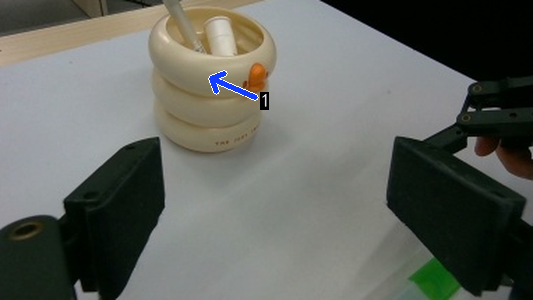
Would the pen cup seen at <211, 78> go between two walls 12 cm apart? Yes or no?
yes
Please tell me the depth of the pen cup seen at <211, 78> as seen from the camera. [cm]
21.3 cm
